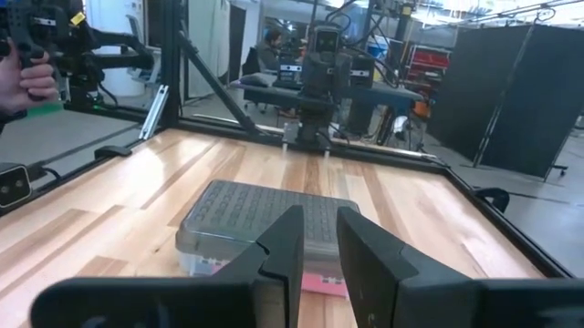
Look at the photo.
### Please determine whether the spot at pixel (x=379, y=257) is closer to the camera than the spot at pixel (x=547, y=166). Return a boolean.
True

### Next, the distance between the spot at pixel (x=436, y=30) and the spot at pixel (x=379, y=257).
5550 millimeters.

### Which lies at a shorter distance from the camera: the spot at pixel (x=544, y=220) or the spot at pixel (x=426, y=204)?
The spot at pixel (x=426, y=204).

### need distance the spot at pixel (x=547, y=166) to the spot at pixel (x=126, y=258)
4912 millimeters.

### Out of the spot at pixel (x=259, y=271) and the spot at pixel (x=126, y=258), which one is the farther away?
The spot at pixel (x=126, y=258).

